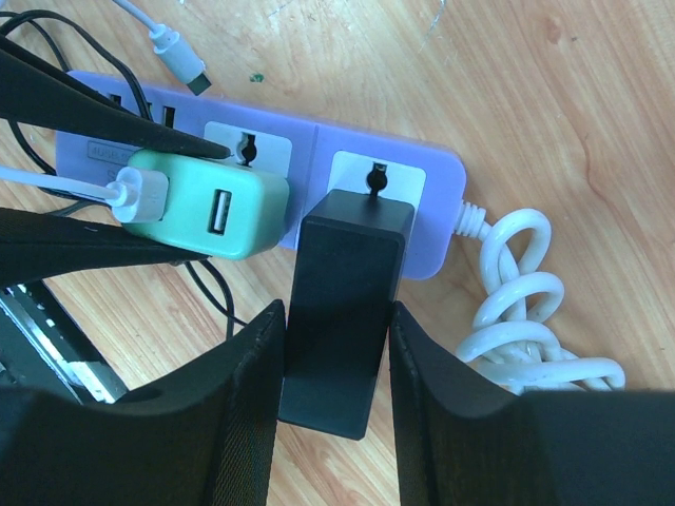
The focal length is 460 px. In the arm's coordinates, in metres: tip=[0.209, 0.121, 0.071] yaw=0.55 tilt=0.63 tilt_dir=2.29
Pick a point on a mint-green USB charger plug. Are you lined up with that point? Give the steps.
Mint-green USB charger plug: at (220, 221)
Where the gripper would land if lowered straight down: (337, 310)
Error right in the image ≈ -0.030 m
Error up in the image ≈ 0.032 m
Image right, in the arm's axes = (cos(yaw), sin(yaw)) = (cos(0.55), sin(0.55)) = (0.853, 0.523)
Image up, in the arm's axes = (-sin(yaw), cos(yaw)) = (-0.523, 0.853)
Move = error right × image right + error up × image up = -0.030 × (0.853, 0.523) + 0.032 × (-0.523, 0.853) = (-0.042, 0.012) m
Target = tip + move = (0.209, 0.121) + (-0.042, 0.012) = (0.167, 0.133) m
Distance to move = √((-0.042)² + 0.012²) = 0.044 m
Lined up (within 0.02 m)? 0.044 ≥ 0.02, so no
